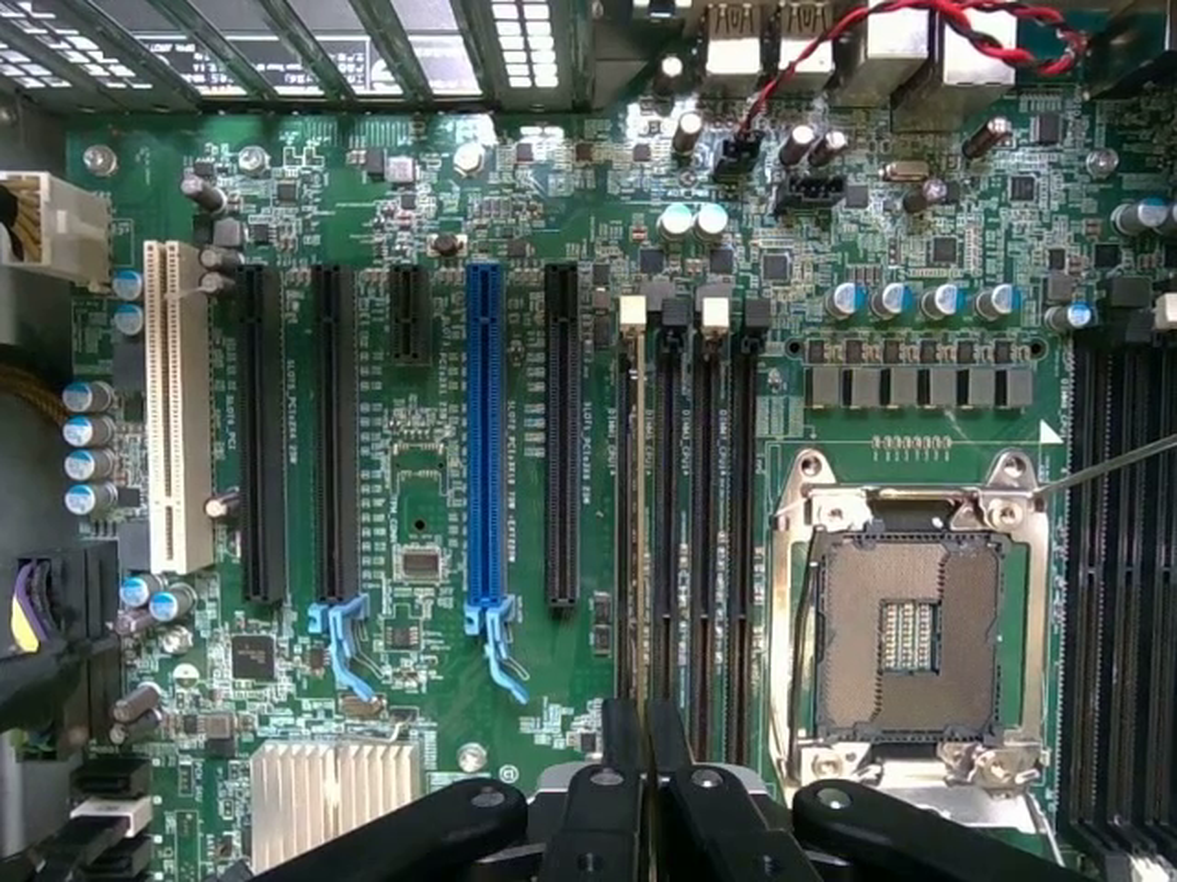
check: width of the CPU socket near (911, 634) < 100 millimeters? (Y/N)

Y

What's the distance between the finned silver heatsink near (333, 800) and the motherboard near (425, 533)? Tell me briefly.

Roughly 78 millimeters.

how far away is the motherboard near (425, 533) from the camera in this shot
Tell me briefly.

The motherboard near (425, 533) sits about 201 millimeters away.

